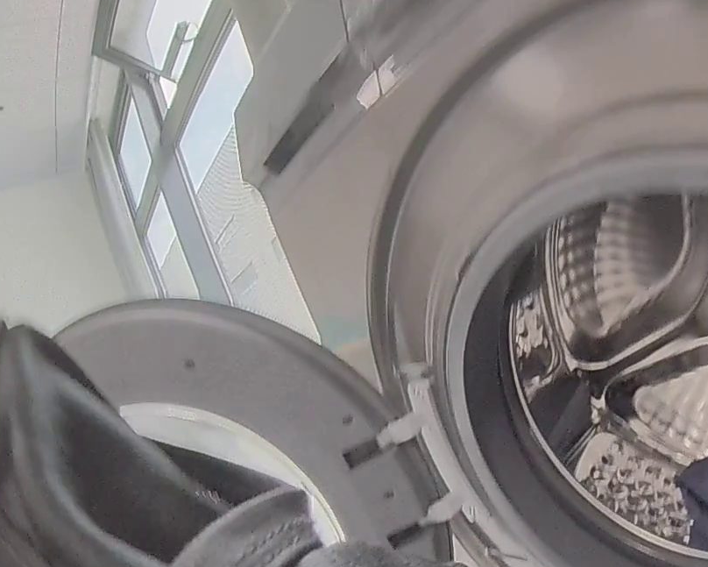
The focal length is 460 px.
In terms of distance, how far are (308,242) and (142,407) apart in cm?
18.9

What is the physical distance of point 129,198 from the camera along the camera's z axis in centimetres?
361.2

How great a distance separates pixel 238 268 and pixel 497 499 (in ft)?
7.609

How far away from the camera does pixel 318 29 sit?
0.964 ft

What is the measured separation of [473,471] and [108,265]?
3.909m

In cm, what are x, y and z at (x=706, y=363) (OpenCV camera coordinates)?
(38.4, 8.2, 39.9)

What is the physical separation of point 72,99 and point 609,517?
391.6cm

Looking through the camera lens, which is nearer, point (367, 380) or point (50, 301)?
point (367, 380)

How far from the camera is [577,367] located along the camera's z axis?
544 mm

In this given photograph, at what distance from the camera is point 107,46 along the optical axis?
2610 mm

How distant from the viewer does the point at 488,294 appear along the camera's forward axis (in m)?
0.270

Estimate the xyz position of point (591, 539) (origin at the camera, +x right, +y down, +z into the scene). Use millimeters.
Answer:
(182, 204, 293)

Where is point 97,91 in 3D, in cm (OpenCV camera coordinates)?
(-195.4, -144.2, 320.6)

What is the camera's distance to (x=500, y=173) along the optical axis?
0.773 feet

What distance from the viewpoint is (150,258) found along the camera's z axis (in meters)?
3.576

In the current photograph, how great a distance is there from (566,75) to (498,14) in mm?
44

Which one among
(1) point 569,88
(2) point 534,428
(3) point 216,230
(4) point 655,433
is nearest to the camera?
(1) point 569,88

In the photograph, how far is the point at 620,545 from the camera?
0.931ft

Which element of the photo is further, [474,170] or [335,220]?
[335,220]

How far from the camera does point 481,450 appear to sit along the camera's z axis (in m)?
0.311

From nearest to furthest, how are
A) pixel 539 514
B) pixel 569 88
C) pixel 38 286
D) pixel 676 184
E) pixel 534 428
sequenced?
pixel 676 184
pixel 569 88
pixel 539 514
pixel 534 428
pixel 38 286

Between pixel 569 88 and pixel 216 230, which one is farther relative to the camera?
pixel 216 230

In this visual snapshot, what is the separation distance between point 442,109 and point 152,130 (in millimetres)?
3035
